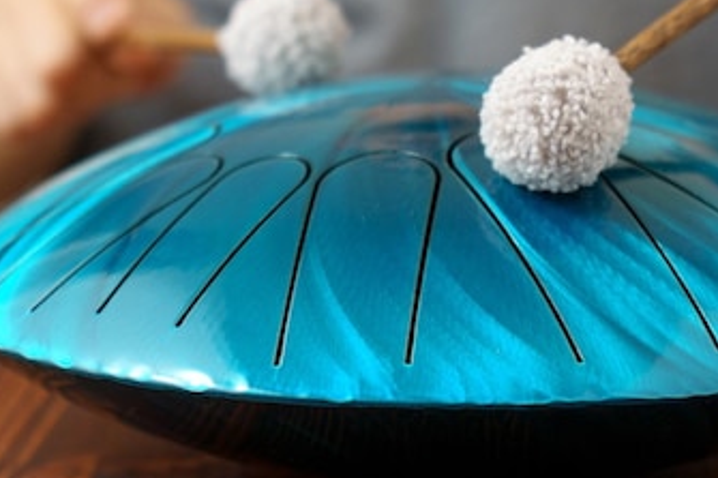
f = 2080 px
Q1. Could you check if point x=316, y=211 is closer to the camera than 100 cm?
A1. Yes

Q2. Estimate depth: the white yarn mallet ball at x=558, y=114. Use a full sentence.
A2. Seen from the camera, the white yarn mallet ball at x=558, y=114 lies at a depth of 55.5 cm.

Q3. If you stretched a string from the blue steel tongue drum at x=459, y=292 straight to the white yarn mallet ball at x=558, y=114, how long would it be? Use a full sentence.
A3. distance from the blue steel tongue drum at x=459, y=292 to the white yarn mallet ball at x=558, y=114 is roughly 5.6 cm

